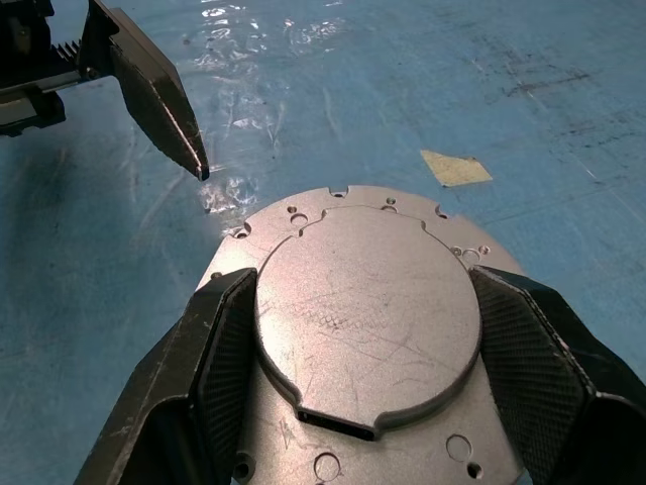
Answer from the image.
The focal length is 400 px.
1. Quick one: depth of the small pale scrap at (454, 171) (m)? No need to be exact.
0.19
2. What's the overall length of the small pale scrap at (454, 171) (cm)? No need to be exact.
3
